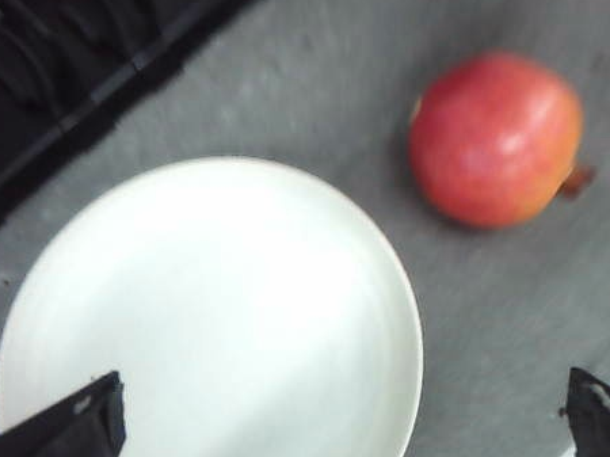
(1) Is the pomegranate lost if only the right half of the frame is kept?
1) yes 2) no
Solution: 2
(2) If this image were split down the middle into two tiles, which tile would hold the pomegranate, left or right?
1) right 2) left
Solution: 1
